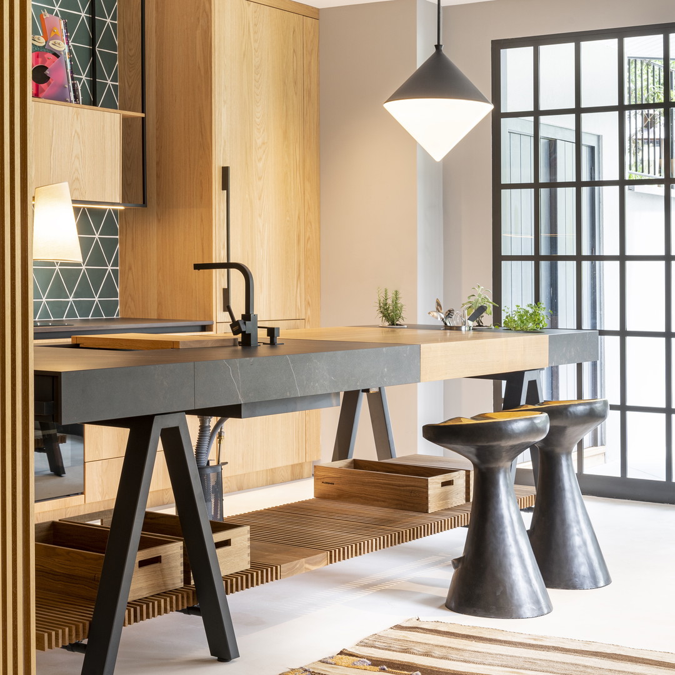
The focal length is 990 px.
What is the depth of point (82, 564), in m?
2.592
